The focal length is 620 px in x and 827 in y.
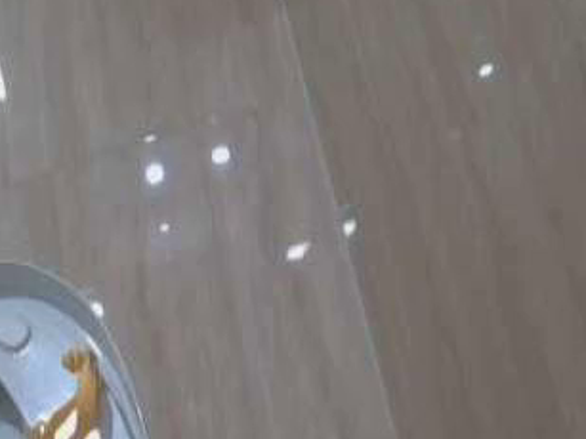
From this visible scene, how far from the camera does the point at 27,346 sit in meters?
0.577

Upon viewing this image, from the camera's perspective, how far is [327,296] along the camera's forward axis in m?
0.804

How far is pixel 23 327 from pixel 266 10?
54.5 cm

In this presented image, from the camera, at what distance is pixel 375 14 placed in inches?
25.14

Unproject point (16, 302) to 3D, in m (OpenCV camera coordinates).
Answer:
(-0.290, 0.064, 0.616)

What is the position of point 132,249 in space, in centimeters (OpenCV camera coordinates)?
(-21.6, 3.0, 81.0)

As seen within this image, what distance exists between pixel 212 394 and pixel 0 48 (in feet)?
1.741

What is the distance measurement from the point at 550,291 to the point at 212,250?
1.533 ft

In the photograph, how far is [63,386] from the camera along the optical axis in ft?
1.759

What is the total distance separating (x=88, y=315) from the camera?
1.890ft

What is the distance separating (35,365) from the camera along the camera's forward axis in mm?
560

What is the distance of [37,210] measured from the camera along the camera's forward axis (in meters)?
0.812

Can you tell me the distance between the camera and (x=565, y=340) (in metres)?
0.434

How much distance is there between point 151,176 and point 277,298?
0.738 ft

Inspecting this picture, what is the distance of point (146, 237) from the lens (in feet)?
2.680

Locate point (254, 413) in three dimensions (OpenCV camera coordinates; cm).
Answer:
(-4.8, 17.6, 73.7)
